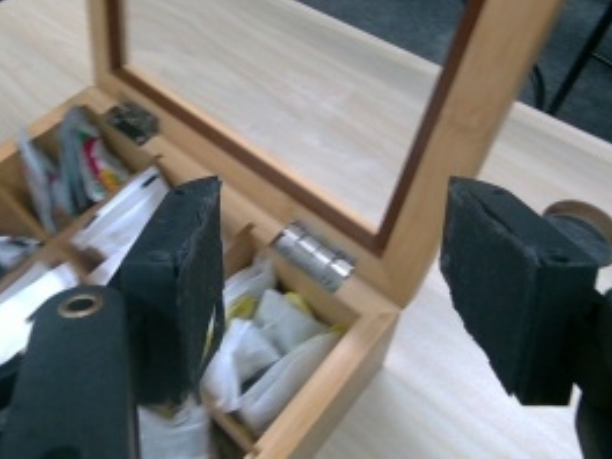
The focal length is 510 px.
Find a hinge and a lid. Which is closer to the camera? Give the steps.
Hinge: at (311, 253), depth ≈ 23.5 cm
Lid: at (348, 126), depth ≈ 21.0 cm
Depths: 21.0 < 23.5
Answer: lid
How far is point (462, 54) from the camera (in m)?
0.156
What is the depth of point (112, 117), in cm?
29.6
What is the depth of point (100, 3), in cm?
27.3
